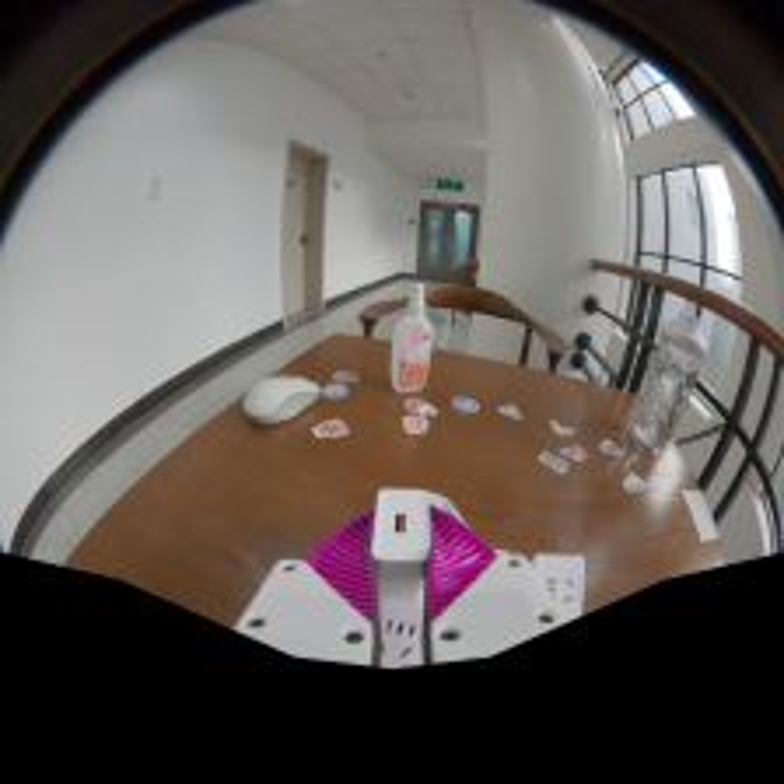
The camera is 21 centimetres above the table.
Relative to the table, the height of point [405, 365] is 4 centimetres.
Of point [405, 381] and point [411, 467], point [405, 381] is higher.
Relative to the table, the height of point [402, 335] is 9 centimetres.
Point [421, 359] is 5 centimetres above the table.
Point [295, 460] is 0 centimetres above the table.
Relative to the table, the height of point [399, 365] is 4 centimetres.
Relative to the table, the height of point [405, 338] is 8 centimetres.
